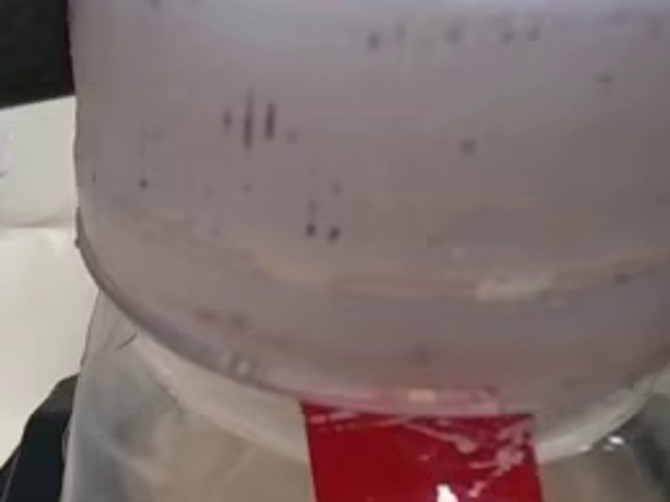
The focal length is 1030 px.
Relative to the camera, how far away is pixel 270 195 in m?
0.054

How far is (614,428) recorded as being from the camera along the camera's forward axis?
2.46 inches

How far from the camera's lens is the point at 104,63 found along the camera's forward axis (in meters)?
0.053

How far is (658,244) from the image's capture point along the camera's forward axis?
0.056m

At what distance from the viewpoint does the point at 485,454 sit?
0.058m

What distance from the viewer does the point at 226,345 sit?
0.187 feet

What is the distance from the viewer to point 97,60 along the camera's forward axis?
54 mm
